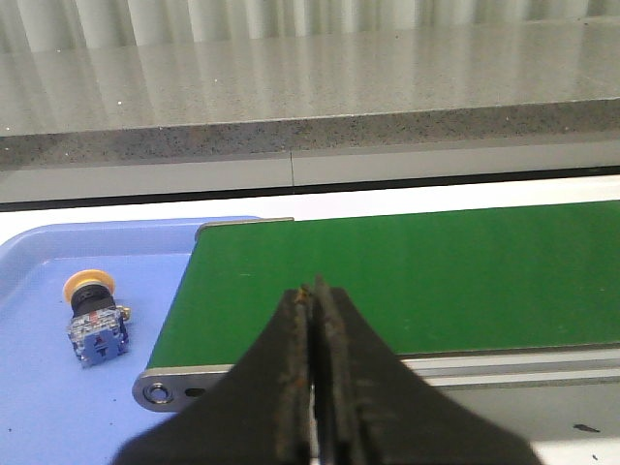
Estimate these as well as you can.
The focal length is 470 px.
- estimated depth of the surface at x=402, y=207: 51.8 centimeters
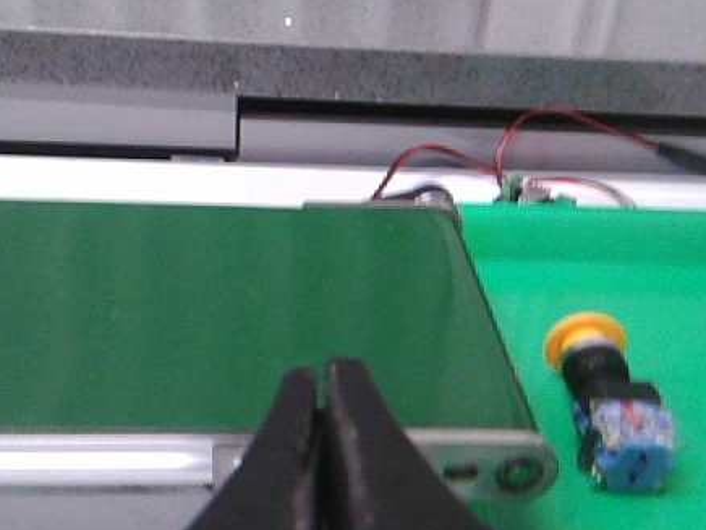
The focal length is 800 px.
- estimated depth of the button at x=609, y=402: 34.7 centimeters
